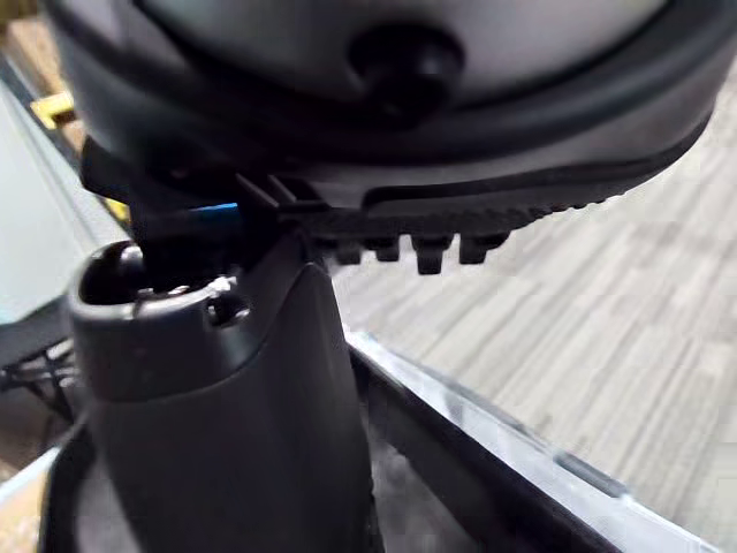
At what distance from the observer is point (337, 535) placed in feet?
0.233

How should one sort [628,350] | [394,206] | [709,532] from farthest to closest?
[628,350] > [709,532] > [394,206]

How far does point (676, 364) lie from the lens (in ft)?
2.119

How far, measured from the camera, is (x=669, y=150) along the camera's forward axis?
0.202 feet

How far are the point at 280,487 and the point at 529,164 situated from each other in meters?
0.069

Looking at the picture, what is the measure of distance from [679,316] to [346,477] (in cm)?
90.2

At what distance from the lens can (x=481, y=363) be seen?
0.817 meters

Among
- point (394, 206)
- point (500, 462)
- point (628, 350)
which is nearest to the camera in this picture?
point (394, 206)

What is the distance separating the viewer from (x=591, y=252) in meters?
0.922

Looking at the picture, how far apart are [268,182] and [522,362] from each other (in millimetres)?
824

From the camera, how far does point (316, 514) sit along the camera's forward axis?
6.5 cm

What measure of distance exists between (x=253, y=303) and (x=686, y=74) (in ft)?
0.236

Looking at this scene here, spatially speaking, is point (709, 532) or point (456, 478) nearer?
point (456, 478)

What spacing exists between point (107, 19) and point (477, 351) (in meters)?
0.871

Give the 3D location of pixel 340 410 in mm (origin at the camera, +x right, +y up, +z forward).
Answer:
(-7, -27, 72)

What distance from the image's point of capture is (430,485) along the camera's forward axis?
0.148 metres

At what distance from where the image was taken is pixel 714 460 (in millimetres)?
519

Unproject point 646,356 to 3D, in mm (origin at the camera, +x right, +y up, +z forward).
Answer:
(532, -147, 680)

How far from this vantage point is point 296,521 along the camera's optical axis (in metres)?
0.062

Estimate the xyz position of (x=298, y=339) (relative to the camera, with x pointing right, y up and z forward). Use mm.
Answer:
(-14, -10, 61)

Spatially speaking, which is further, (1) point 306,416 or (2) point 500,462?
(2) point 500,462

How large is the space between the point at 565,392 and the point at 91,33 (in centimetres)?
81.0

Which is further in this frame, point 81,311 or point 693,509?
point 693,509
